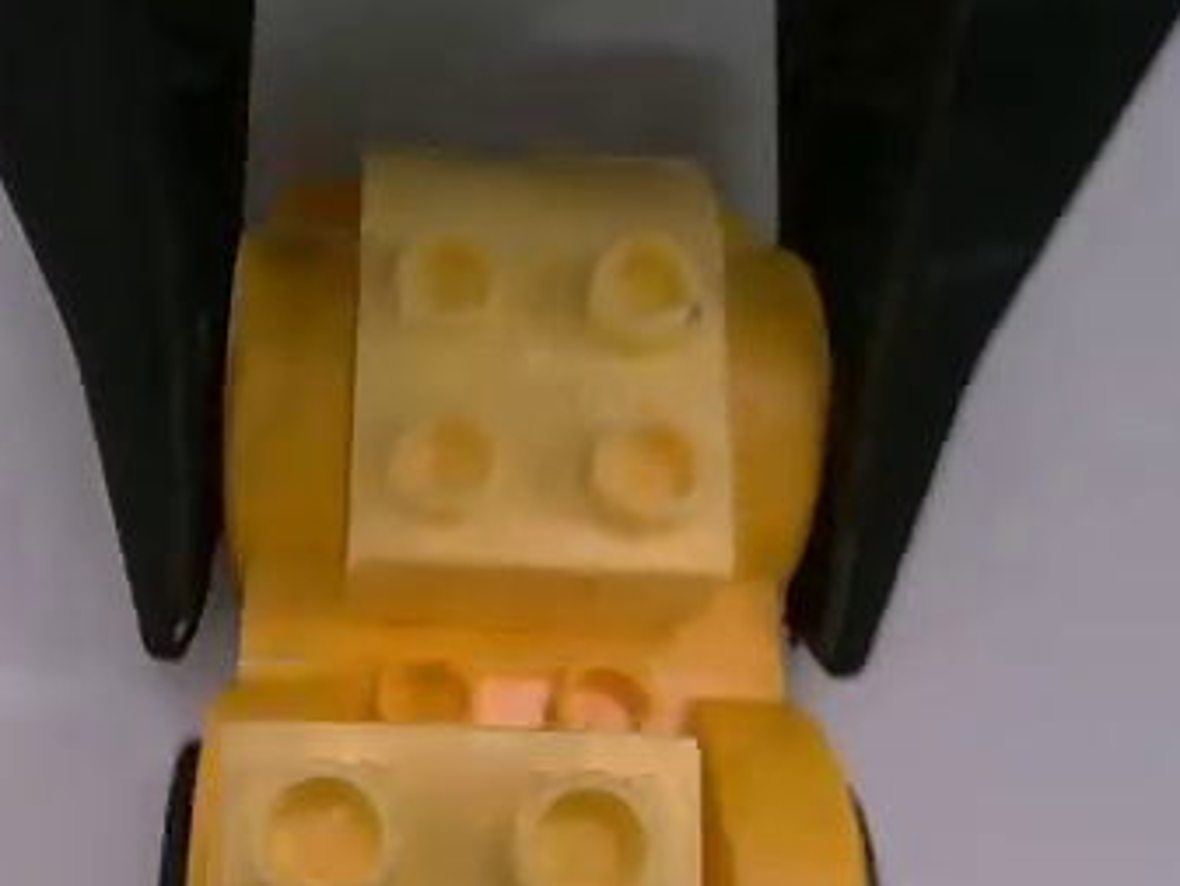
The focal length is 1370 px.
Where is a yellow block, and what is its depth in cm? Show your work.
Location: (544, 432)
Edge pixels: (538, 608), (546, 160)
Span in the image = √((546 - 538)² + (608 - 160)²) = 448 px
True span ≈ 4.0 cm
Distance = focal length × true span / span in the image = 1370 × 4.0 / 448 = 12.2 cm
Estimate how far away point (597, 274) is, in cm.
11.6
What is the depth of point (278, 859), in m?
0.089
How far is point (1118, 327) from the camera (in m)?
0.165
